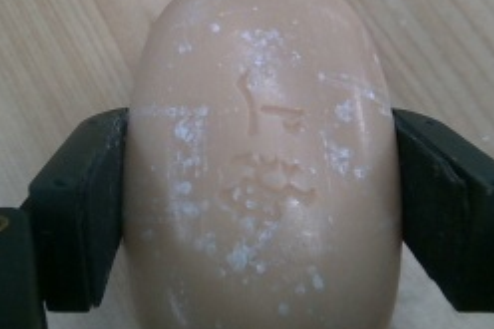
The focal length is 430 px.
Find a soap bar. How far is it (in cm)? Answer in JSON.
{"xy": [261, 232], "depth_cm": 6.8}
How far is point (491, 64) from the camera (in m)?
0.13
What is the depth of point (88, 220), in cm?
6.6
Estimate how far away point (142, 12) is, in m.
0.13
